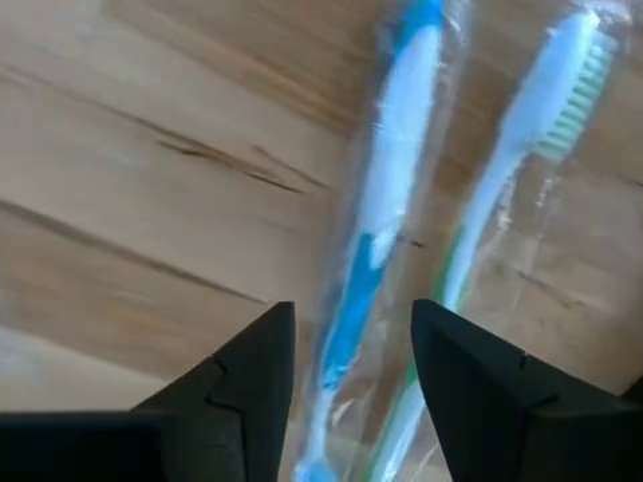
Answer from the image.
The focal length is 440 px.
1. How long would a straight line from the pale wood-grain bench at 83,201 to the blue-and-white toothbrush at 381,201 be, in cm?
7.7 centimetres
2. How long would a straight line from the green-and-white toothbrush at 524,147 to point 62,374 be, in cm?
15.0 centimetres
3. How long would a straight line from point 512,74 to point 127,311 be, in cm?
12.0 centimetres
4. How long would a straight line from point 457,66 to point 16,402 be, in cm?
16.6 centimetres
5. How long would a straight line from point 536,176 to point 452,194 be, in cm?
2.1 centimetres
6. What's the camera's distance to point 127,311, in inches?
5.0 inches
